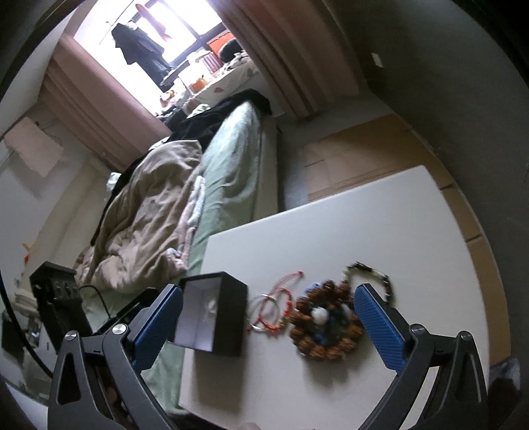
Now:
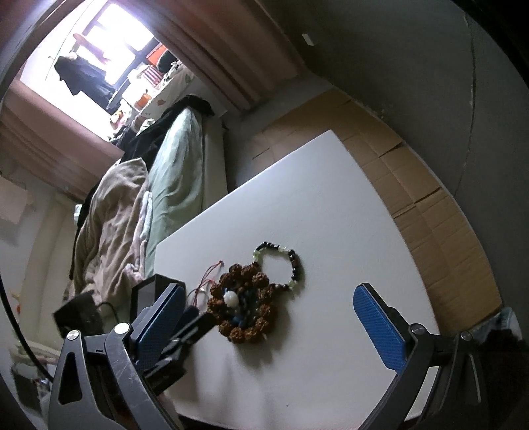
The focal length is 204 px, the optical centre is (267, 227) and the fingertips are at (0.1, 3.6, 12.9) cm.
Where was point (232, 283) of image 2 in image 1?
[321, 299]
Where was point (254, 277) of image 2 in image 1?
[349, 296]
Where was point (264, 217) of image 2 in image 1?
[356, 236]
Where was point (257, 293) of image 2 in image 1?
[346, 313]
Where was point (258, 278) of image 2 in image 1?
[351, 298]
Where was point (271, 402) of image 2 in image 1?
[336, 422]
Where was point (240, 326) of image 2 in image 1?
[322, 345]
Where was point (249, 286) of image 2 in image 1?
[339, 305]
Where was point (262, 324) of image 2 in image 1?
[350, 345]
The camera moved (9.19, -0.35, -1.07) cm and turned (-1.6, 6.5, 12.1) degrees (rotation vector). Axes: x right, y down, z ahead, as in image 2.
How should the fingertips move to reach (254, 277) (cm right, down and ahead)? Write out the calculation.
Same point in image 1: (349, 296)
Lens distortion: too large to triangulate
Estimated depth: about 21.6 cm
Right of the camera = (x - centre x) * depth / focal length = (254 - 267) * 21.6 / 204 = -1.4 cm
Down from the camera = (y - centre y) * depth / focal length = (277 - 227) * 21.6 / 204 = 5.3 cm
From the fingertips = (right, down, depth) - fingertips = (-1.4, 5.3, 21.6) - (0.1, 3.6, 12.9) = (-1.5, 1.7, 8.7) cm
Would closing now pinch that exact spot? no
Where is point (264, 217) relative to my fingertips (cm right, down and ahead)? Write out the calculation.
Same point in image 1: (356, 236)
Lens distortion: too large to triangulate
Estimated depth: about 27.3 cm
Right of the camera = (x - centre x) * depth / focal length = (264 - 267) * 27.3 / 204 = -0.4 cm
Down from the camera = (y - centre y) * depth / focal length = (217 - 227) * 27.3 / 204 = -1.3 cm
From the fingertips = (right, down, depth) - fingertips = (-0.4, -1.3, 27.3) - (0.1, 3.6, 12.9) = (-0.5, -4.9, 14.4) cm
Would closing now pinch that exact spot? no
